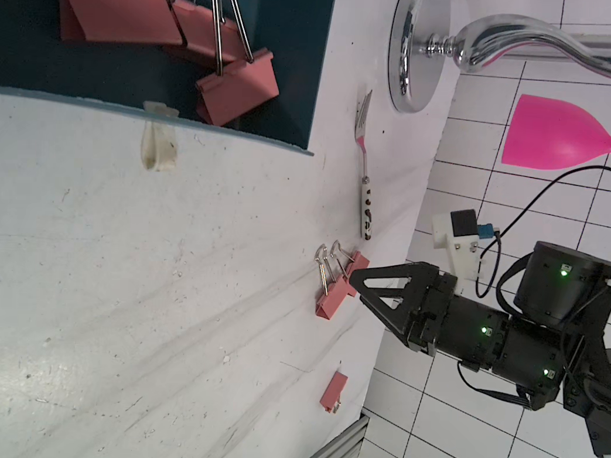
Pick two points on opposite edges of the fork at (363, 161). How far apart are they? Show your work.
Actual span ≈ 16.5 cm
Edges: (363, 97), (363, 236)
Span in pixels = 236 − 97 = 139 px
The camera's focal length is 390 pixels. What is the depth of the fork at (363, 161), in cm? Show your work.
Distance from the camera = focal length × actual span / span in pixels = 390 × 16.5 / 139 = 46.3 cm
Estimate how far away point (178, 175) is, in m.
0.251
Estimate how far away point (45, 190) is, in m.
0.188
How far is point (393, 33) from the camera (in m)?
0.435
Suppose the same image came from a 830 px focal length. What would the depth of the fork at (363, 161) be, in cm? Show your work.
Distance from the camera = focal length × actual span / span in pixels = 830 × 16.5 / 139 = 98.5 cm
